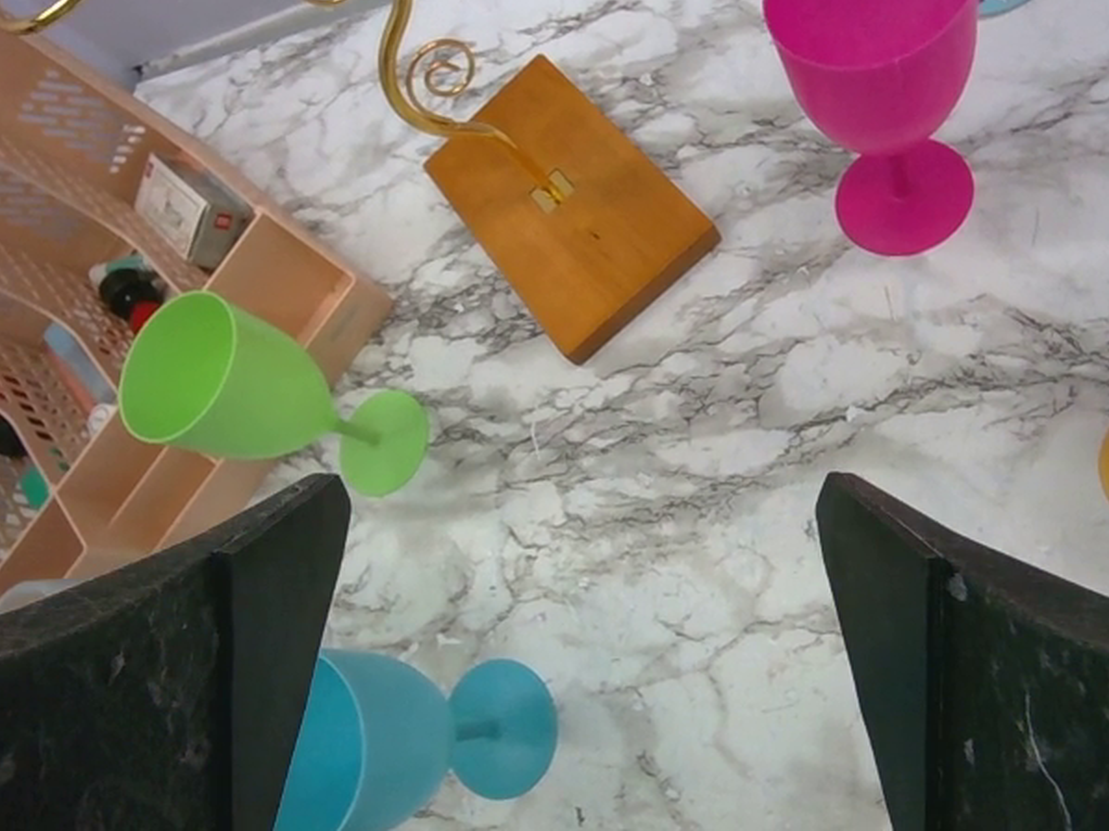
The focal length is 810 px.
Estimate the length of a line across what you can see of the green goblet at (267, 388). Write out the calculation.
Physical span: about 18.3 cm
Opposite edges: (128, 355), (429, 427)
Apparent span = sqrt((429 - 128)^2 + (427 - 355)^2) = 309 px
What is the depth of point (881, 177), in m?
0.46
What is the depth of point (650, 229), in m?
0.49
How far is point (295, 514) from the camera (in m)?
0.13
